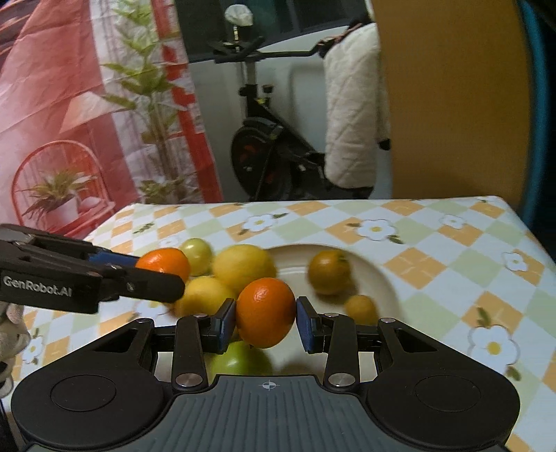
camera range to the checked flower-pattern cloth at pixel (451, 257) (centimetres):
24.4
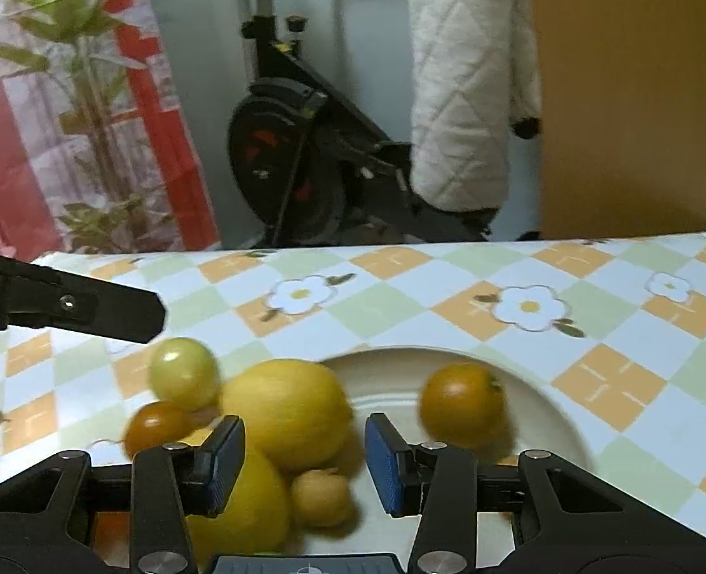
camera range to the white quilted garment at pixel (466, 60) (centimetres):
60.4
